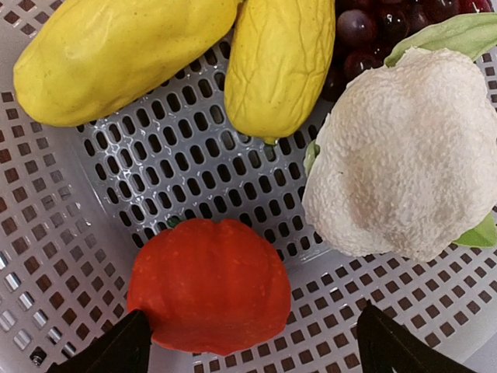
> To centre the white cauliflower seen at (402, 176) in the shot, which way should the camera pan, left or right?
Right.
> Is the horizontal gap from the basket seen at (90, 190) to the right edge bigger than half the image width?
Yes.
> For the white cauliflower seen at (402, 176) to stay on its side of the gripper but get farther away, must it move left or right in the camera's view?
Right.
